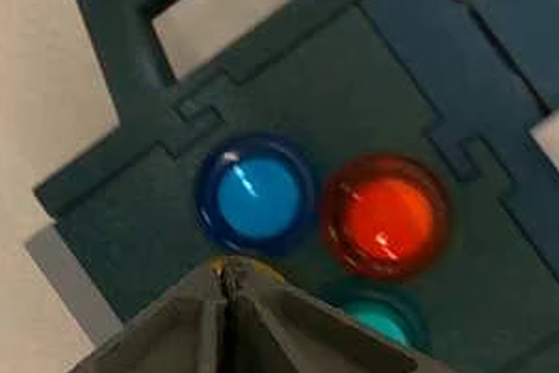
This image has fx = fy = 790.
**Question:** Give me the width of the red button, please.
(A) 3.0 cm
(B) 1.4 cm
(C) 0.7 cm
**Answer:** (A) 3.0 cm

**Question:** how far away is the red button from the camera in this shot
(A) 19.3 cm
(B) 27.5 cm
**Answer:** (A) 19.3 cm

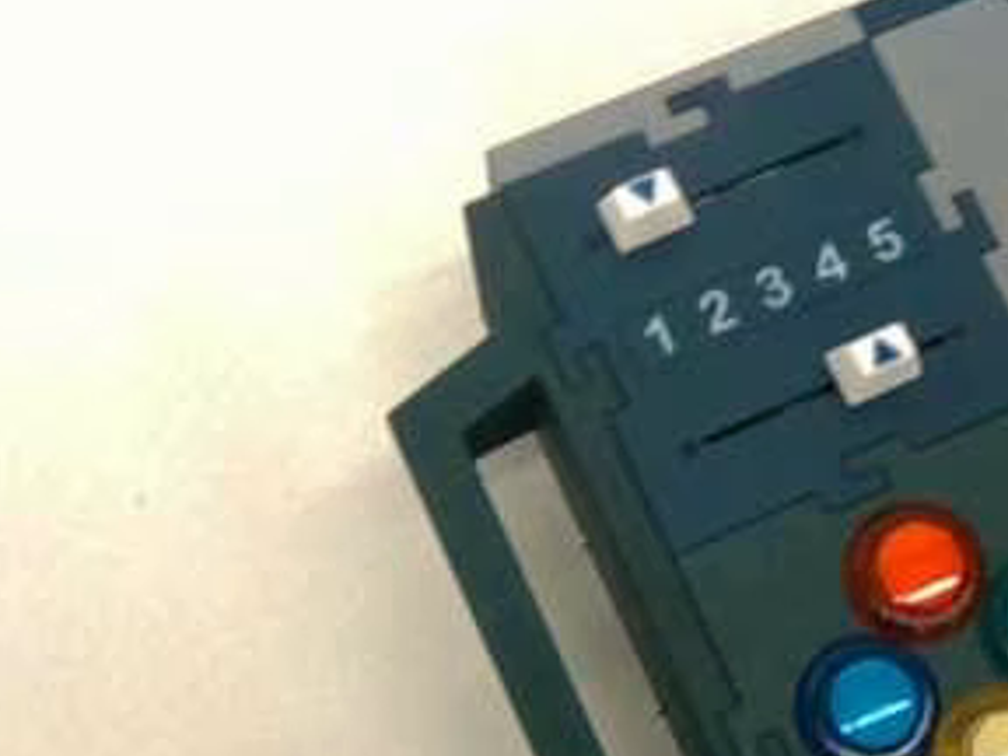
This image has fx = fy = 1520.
**Question:** how far away is the red button from the camera in this shot
(A) 34.0 cm
(B) 63.4 cm
**Answer:** (A) 34.0 cm

